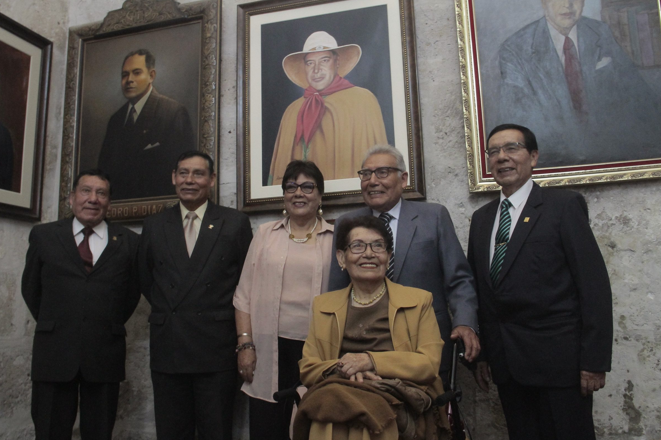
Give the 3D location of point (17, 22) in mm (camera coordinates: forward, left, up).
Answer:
(3658, 2428, 1535)

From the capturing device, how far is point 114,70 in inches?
157

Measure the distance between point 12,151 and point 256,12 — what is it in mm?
2150

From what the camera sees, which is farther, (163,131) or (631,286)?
(163,131)

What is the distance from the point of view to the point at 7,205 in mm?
3470

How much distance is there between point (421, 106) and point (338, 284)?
1.57 meters

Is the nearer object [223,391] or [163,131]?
[223,391]

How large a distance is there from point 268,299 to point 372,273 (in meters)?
0.79

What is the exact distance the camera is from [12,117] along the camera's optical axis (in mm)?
3603

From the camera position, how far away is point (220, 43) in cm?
377

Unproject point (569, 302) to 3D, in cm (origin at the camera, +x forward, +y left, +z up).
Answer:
(214, -108, -37)

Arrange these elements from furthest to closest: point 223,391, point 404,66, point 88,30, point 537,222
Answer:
point 88,30, point 404,66, point 223,391, point 537,222

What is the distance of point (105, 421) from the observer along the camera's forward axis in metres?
2.79

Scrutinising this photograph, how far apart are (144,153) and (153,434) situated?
7.01 ft

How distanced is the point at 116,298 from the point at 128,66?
2.11m

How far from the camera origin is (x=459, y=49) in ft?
10.8

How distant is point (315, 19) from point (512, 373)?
282 centimetres

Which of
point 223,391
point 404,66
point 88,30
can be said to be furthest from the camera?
point 88,30

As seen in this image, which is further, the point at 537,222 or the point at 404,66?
the point at 404,66

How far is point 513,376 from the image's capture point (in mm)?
2147

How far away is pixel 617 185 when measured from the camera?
2.97 m

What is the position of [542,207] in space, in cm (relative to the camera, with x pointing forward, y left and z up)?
(229, -102, 6)

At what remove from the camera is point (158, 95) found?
3.84m
